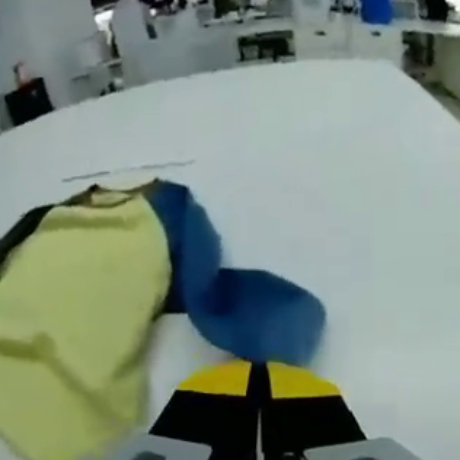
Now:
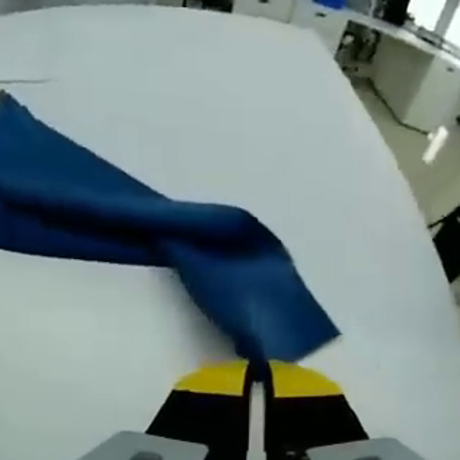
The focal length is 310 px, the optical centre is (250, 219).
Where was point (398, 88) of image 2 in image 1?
out of view
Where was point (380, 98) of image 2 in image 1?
[455, 98]
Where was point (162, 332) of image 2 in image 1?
[400, 346]
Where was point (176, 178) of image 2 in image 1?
[364, 231]
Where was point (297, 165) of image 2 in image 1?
[442, 199]
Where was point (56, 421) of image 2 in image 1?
hidden
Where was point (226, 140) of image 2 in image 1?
[383, 191]
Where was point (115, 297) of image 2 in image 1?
[359, 331]
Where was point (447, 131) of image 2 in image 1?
out of view
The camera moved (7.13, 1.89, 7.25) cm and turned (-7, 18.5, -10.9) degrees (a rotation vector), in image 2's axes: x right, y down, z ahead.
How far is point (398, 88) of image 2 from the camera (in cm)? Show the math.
In image 1: out of view, so can't triangulate
Depth ~ 247.0 cm
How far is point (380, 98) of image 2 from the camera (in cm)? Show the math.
In image 1: (455, 98)
Lens distortion: too large to triangulate
Depth ~ 281.2 cm
